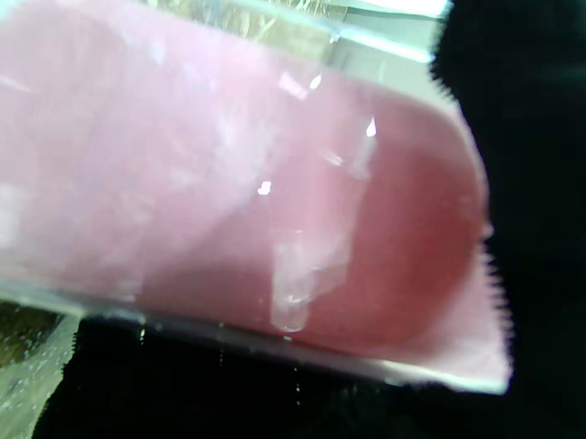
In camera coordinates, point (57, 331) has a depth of 10.9 cm.
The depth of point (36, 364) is 10.3 cm.
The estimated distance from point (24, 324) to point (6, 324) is 0.7 cm.
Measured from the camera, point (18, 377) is 9.7 cm away.
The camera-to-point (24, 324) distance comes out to 9.4 cm.
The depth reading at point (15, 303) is 8.9 cm.
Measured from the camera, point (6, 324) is 8.7 cm away.
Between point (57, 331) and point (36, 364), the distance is 1.1 cm.
